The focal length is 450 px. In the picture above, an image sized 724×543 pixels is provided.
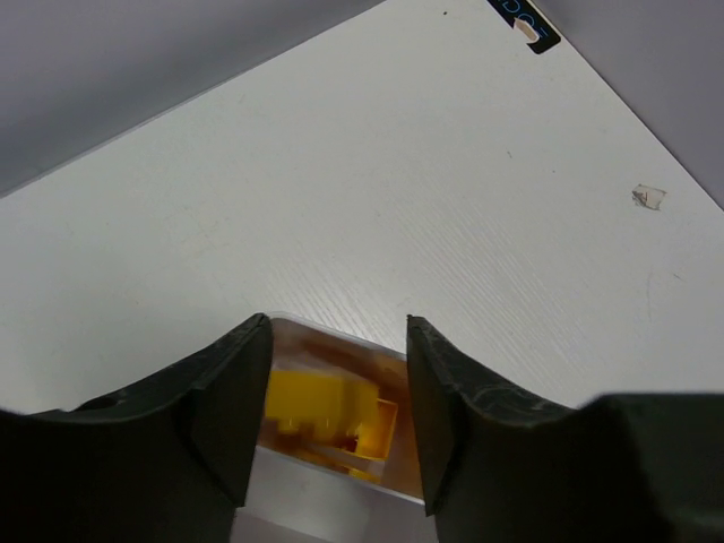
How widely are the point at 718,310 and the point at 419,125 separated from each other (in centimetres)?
27.7

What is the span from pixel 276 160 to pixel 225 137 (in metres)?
0.040

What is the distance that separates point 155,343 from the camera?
0.278 metres

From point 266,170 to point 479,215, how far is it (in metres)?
0.162

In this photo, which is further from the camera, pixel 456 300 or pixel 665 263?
pixel 665 263

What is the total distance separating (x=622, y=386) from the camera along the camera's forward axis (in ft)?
1.041

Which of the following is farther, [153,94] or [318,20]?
[318,20]

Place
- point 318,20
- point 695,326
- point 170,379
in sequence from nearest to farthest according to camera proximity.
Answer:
1. point 170,379
2. point 695,326
3. point 318,20

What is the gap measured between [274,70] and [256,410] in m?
0.295

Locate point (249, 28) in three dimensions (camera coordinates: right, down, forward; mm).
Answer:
(-84, -200, 356)

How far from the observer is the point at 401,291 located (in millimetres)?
311

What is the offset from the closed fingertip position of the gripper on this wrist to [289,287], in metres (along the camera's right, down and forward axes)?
(-0.038, -0.009, 0.150)

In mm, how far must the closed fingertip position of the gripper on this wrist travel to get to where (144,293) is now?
187

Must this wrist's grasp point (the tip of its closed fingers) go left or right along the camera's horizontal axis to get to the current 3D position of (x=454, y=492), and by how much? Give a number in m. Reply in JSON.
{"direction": "right", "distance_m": 0.023}

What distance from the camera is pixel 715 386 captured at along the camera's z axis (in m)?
0.328

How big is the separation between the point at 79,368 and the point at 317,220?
0.581ft

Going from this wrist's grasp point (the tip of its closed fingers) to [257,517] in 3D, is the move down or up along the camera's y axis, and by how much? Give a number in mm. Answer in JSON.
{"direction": "down", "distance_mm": 125}

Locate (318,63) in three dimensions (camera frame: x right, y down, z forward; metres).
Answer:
(-0.028, -0.168, 0.351)

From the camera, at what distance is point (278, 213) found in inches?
12.32

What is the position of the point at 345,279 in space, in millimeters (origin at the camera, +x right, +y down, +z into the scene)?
(-5, 3, 307)

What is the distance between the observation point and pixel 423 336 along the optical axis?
0.119 m

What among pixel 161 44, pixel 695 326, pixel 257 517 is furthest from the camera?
pixel 695 326

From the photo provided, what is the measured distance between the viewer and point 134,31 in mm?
294

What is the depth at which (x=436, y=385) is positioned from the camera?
0.092m

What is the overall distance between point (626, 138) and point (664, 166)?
0.040m

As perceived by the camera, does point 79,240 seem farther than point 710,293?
No

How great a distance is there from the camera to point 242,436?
4.41 inches
